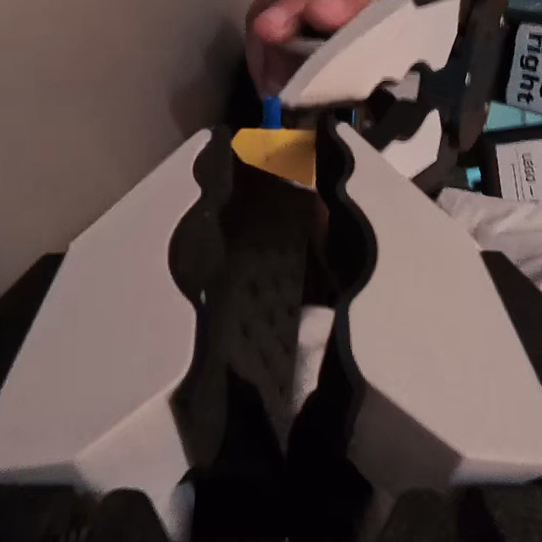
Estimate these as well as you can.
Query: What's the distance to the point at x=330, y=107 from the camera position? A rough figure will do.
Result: About 6in.
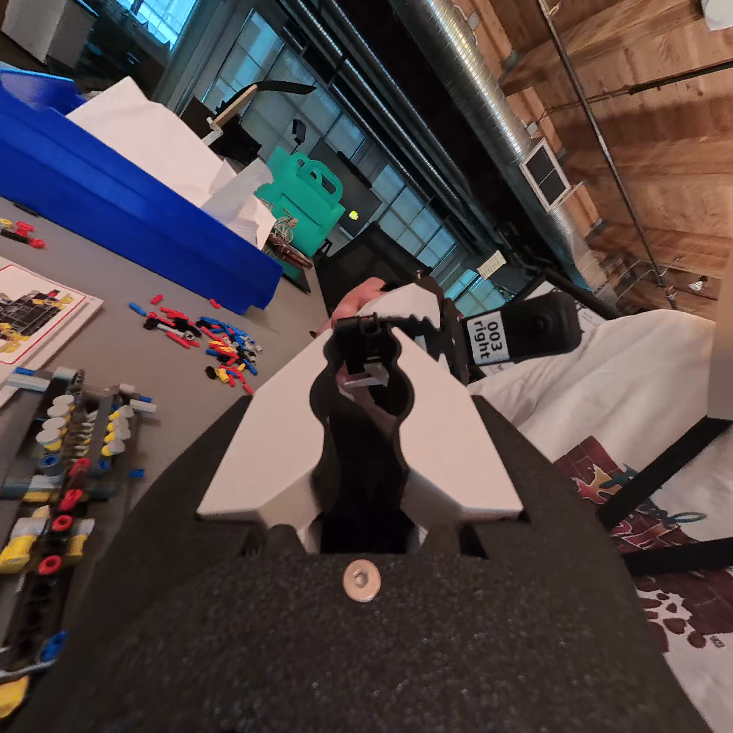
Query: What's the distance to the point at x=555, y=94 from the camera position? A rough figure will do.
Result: About 131in.
